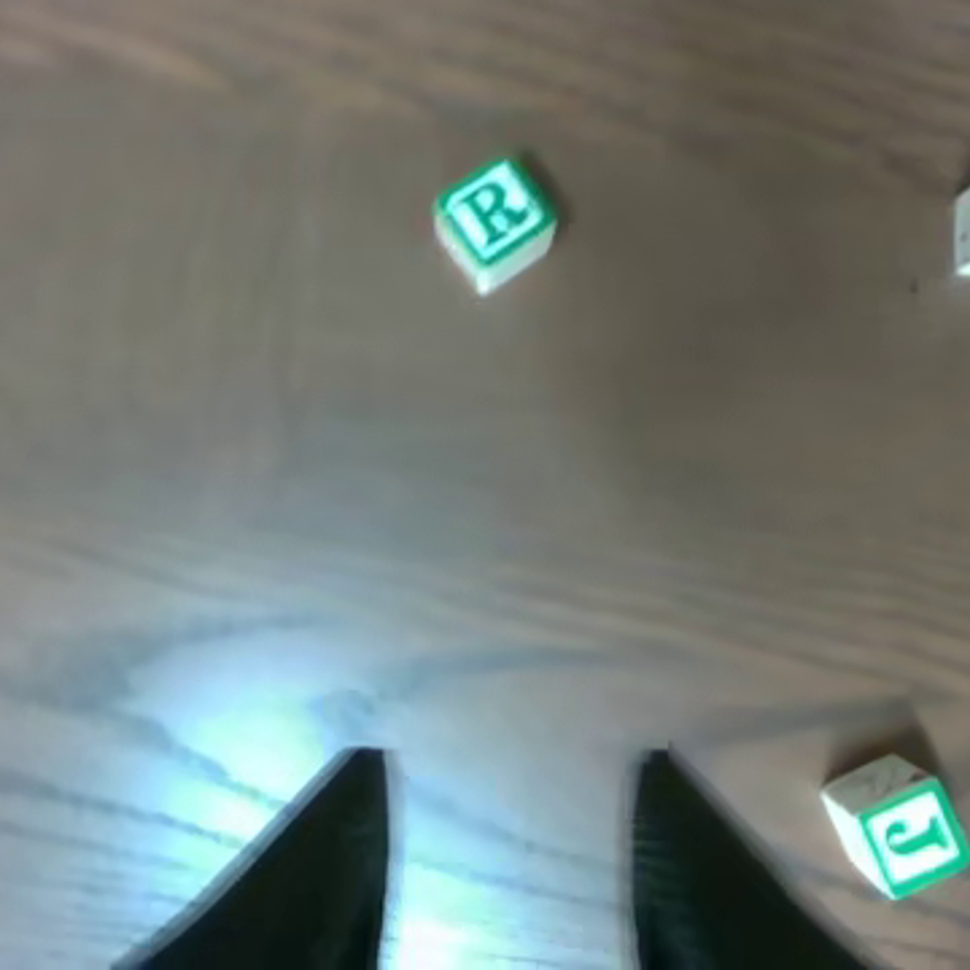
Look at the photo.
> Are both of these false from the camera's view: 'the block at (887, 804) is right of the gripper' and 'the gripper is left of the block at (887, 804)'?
no
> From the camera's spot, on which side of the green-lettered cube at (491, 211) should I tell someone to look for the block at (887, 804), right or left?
right
